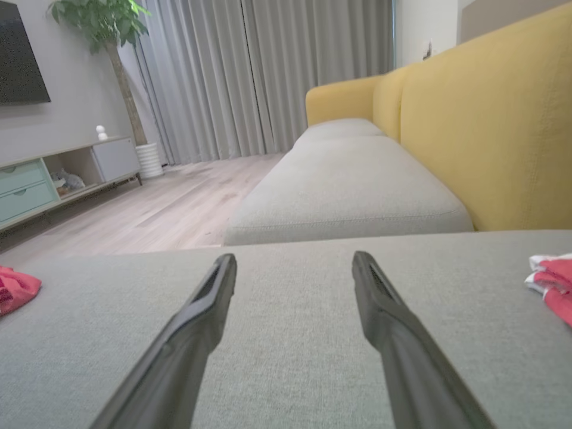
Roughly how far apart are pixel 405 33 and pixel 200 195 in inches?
89.62

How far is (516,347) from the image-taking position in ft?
0.701

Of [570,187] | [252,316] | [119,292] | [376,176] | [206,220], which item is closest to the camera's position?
[252,316]

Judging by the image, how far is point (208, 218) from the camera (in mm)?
1822

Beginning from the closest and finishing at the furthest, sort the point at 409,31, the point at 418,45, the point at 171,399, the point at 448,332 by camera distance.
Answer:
the point at 171,399 → the point at 448,332 → the point at 418,45 → the point at 409,31

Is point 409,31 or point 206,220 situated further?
point 409,31

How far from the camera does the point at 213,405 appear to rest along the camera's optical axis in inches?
8.10

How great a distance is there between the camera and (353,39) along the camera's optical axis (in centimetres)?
332.0

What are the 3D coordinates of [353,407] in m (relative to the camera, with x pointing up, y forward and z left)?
(-0.132, 0.188, -0.046)

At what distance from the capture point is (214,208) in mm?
1993

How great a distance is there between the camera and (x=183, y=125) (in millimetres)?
3911

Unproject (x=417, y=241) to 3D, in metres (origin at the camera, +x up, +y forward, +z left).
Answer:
(-0.039, 0.411, -0.187)

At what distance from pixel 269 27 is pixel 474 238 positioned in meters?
3.693

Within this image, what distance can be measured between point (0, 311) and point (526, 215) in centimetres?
83.6

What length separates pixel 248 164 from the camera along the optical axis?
332.2 centimetres

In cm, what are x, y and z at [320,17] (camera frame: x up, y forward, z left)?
(212.6, 329.7, -37.0)

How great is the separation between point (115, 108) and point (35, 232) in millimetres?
1733

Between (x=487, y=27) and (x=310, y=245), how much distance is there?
4.605 ft

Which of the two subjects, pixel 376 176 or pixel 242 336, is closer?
pixel 242 336

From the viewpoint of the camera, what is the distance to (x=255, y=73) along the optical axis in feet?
11.746

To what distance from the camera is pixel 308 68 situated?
348.3cm

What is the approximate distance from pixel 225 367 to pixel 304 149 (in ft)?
4.087

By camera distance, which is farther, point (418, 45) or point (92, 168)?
point (92, 168)
